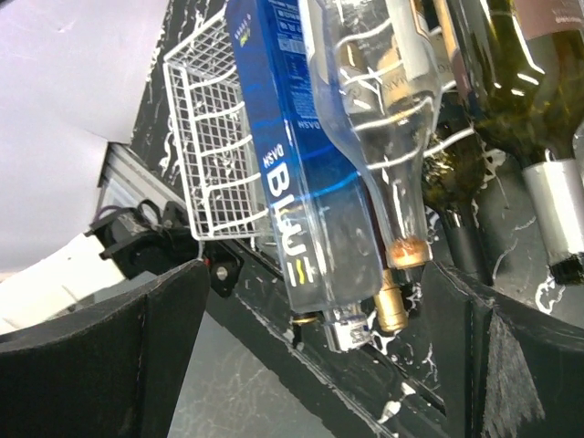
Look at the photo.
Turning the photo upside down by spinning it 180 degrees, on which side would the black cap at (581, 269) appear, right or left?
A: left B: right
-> A
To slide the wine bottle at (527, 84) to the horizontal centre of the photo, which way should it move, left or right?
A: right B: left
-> B
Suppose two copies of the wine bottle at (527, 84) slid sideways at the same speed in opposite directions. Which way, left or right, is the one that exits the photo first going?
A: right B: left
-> A
